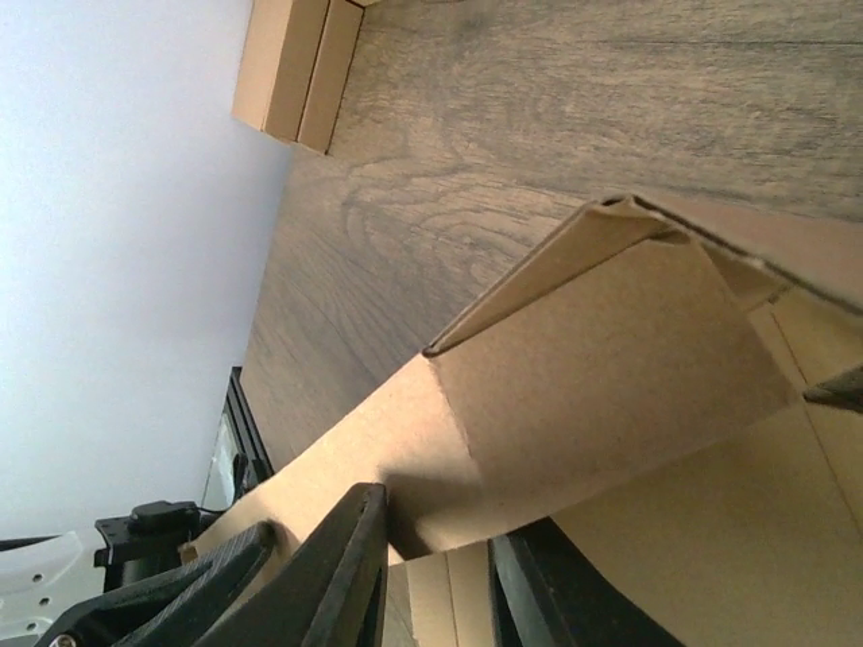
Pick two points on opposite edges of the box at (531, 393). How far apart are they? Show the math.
Physical size ≈ 3.1 cm
Endpoints: (488, 293), (579, 502)
Apparent size = √((579 − 488)² + (502 − 293)²) = 228 px
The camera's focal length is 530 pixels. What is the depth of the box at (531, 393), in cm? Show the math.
Depth = focal length × physical size ÷ apparent size = 530 × 3.1 ÷ 228 = 7.2 cm
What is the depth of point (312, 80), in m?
0.483
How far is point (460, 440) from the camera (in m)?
0.080
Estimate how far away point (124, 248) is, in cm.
64.2
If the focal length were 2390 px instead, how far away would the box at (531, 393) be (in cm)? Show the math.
Depth = focal length × physical size ÷ apparent size = 2390 × 3.1 ÷ 228 = 32.5 cm
